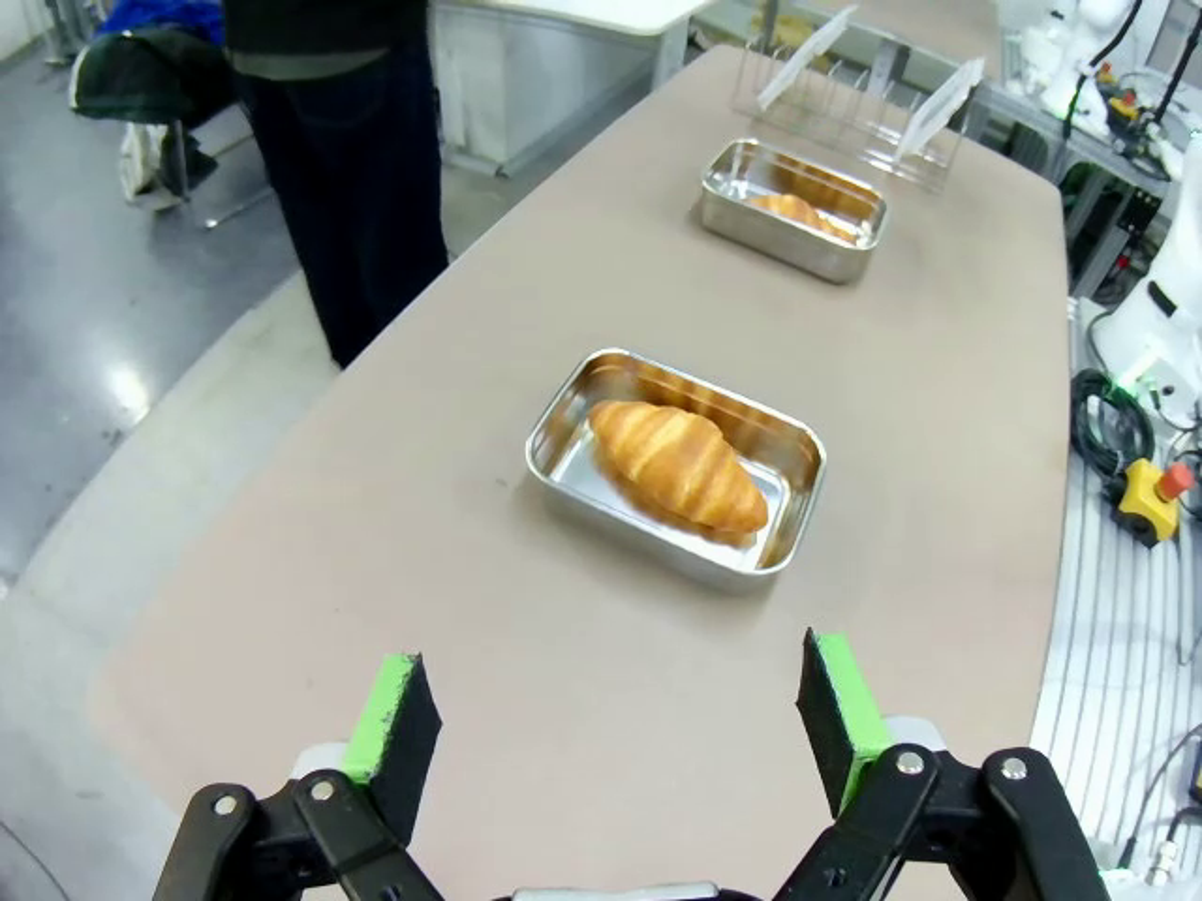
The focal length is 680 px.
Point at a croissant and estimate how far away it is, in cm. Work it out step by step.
Position in the image: (669, 451)
Opposite edges: (606, 402), (763, 524)
Apparent size = √((763 - 606)² + (524 - 402)²) = 199 px
Actual size ≈ 14.2 cm
Depth = focal length × actual size / apparent size = 680 × 14.2 / 199 = 48.5 cm
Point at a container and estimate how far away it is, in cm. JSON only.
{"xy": [782, 455], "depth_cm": 48.2}
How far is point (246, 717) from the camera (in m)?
0.37
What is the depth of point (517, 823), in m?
0.35
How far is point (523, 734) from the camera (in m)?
0.39
